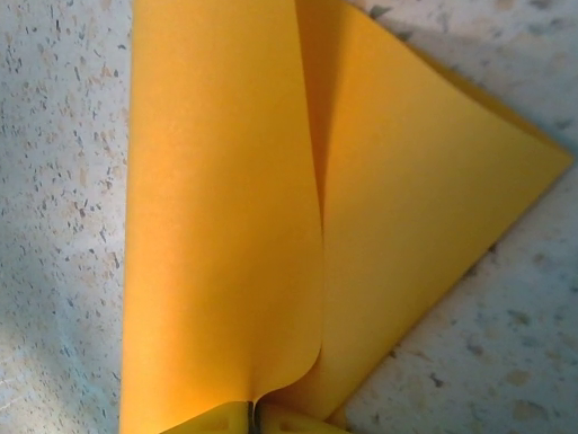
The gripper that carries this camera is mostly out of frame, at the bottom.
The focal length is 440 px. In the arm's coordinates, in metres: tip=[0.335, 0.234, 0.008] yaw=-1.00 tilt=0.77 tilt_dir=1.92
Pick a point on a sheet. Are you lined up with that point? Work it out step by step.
Sheet: pixel (215, 213)
Where the gripper would land, going straight down: (265, 420)
Offset right in the image ≈ -0.008 m
Offset up in the image ≈ 0.045 m
Image right, in the arm's axes = (cos(yaw), sin(yaw)) = (cos(-1.00), sin(-1.00)) = (0.540, -0.841)
Image up, in the arm's axes = (-sin(yaw), cos(yaw)) = (0.841, 0.540)
Move = offset right * image right + offset up * image up = -0.008 * (0.540, -0.841) + 0.045 * (0.841, 0.540) = (0.034, 0.031) m
Target = tip + move = (0.335, 0.234) + (0.034, 0.031) = (0.369, 0.265) m
Length of the move = sqrt(0.034^2 + 0.031^2) = 0.046 m
Lined up (within 0.02 m)? 0.046 >= 0.02, so no
